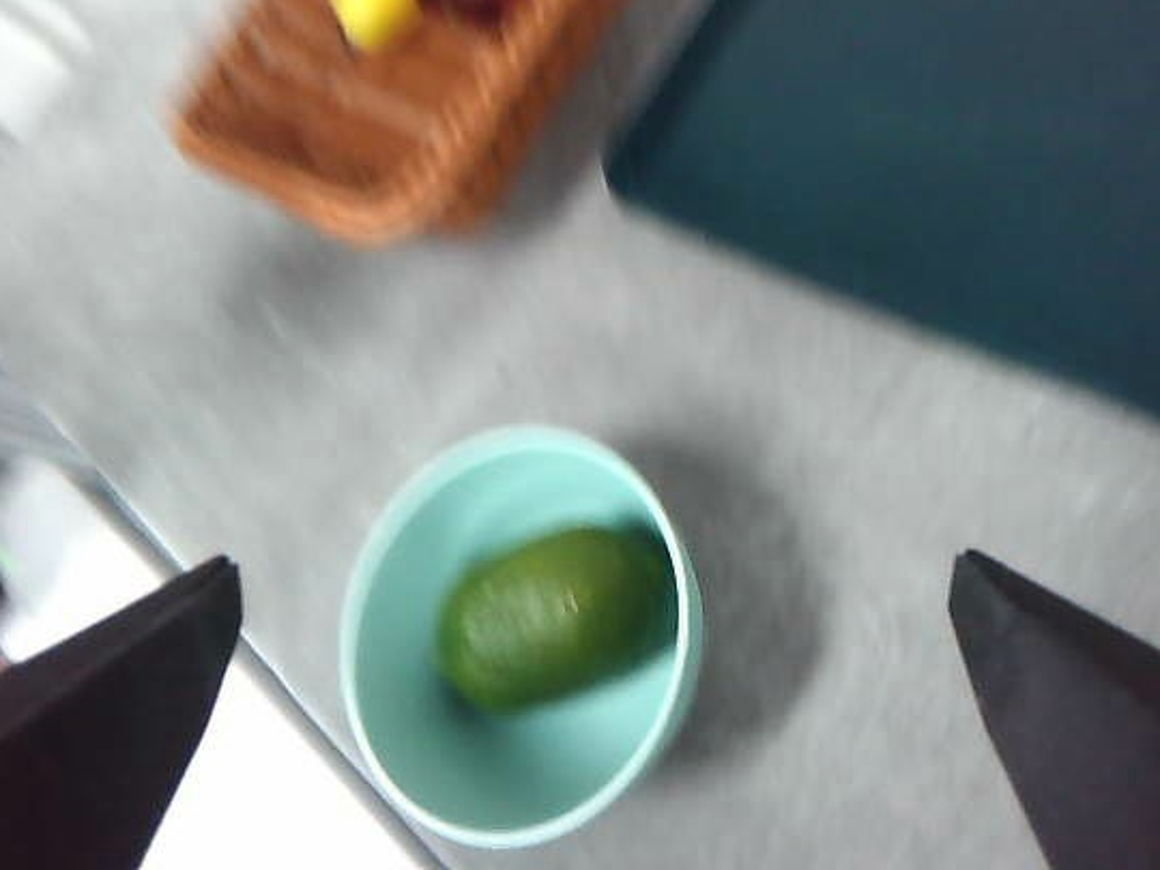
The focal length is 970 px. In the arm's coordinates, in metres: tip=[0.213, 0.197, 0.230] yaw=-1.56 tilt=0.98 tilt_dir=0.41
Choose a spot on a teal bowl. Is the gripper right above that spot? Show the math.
Teal bowl: at (495, 783)
Going straight down, the gripper lands at: (943, 755)
Offset right in the image ≈ -0.124 m
Offset up in the image ≈ -0.007 m
Image right, in the arm's axes = (cos(yaw), sin(yaw)) = (cos(-1.56), sin(-1.56)) = (0.011, -1.000)
Image up, in the arm's axes = (-sin(yaw), cos(yaw)) = (1.000, 0.011)
Move = offset right * image right + offset up * image up = -0.124 * (0.011, -1.000) + (-0.007) * (1.000, 0.011) = (-0.008, 0.124) m
New position = tip + move = (0.213, 0.197) + (-0.008, 0.124) = (0.205, 0.321) m
Distance to move = sqrt((-0.008)^2 + 0.124^2) = 0.124 m
Lined up (within 0.02 m)? 0.124 >= 0.02, so no
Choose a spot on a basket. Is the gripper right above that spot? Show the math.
Basket: at (402, 140)
Going straight down, the gripper lands at: (943, 755)
Offset right in the image ≈ -0.200 m
Offset up in the image ≈ 0.278 m
Image right, in the arm's axes = (cos(yaw), sin(yaw)) = (cos(-1.56), sin(-1.56)) = (0.011, -1.000)
Image up, in the arm's axes = (-sin(yaw), cos(yaw)) = (1.000, 0.011)
Move = offset right * image right + offset up * image up = -0.200 * (0.011, -1.000) + 0.278 * (1.000, 0.011) = (0.276, 0.203) m
New position = tip + move = (0.213, 0.197) + (0.276, 0.203) = (0.489, 0.400) m
Distance to move = sqrt(0.276^2 + 0.203^2) = 0.343 m
Lined up (within 0.02 m)? 0.343 >= 0.02, so no
